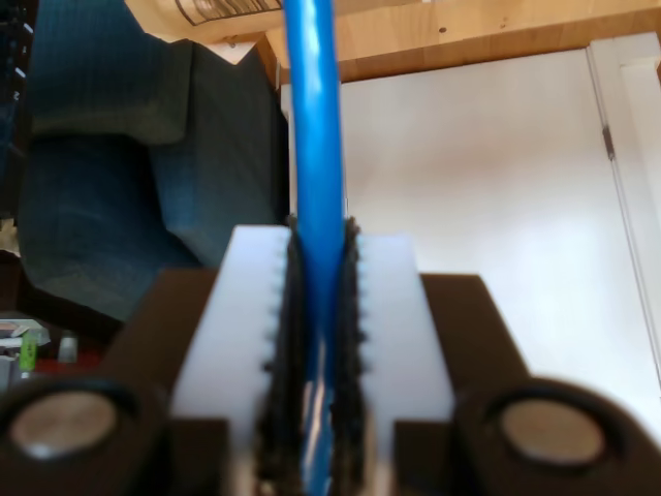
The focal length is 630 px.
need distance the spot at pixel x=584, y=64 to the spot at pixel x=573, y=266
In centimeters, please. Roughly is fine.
65 cm

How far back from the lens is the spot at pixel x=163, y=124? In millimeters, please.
1063 mm

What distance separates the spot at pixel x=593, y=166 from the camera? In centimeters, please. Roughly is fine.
183 cm

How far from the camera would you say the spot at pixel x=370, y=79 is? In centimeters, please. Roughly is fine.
208 cm

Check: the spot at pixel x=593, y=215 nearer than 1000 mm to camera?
No

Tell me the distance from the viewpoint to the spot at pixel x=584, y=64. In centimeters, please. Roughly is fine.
194 cm

